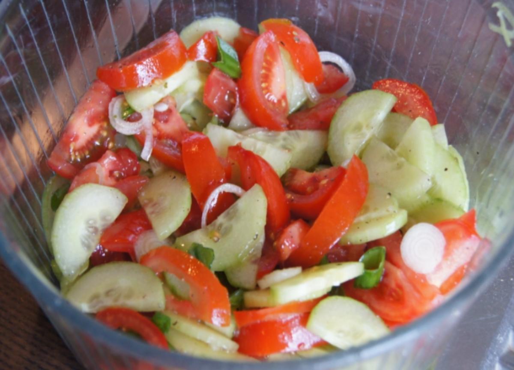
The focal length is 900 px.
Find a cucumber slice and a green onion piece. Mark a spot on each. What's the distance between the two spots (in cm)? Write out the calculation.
Cucumber slice: pixel (118, 288), depth ≈ 37.2 cm
Green onion piece: pixel (372, 267), depth ≈ 38.9 cm
Offset in the image plane ≈ 10.7 cm
Depth offset = 38.9 - 37.2 = 1.7 cm
Straight-line distance = sqrt(offset in the image plane^2 + depth offset^2) = sqrt(10.7^2 + 1.7^2) = 10.8 cm
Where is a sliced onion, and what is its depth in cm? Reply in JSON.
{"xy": [423, 247], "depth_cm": 38.6}
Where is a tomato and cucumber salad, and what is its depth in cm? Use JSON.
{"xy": [255, 198], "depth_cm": 39.6}
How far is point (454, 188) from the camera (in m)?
0.422
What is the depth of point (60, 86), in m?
0.452
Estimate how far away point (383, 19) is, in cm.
49.1
